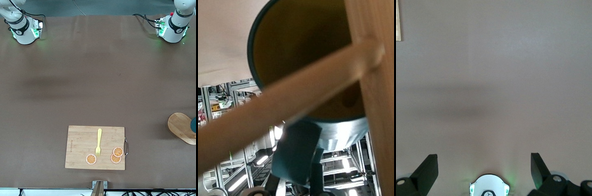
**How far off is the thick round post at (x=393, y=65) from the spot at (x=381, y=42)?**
8mm

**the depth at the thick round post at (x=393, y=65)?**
73mm

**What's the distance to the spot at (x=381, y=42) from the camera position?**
74mm

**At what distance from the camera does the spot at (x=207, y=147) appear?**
62mm

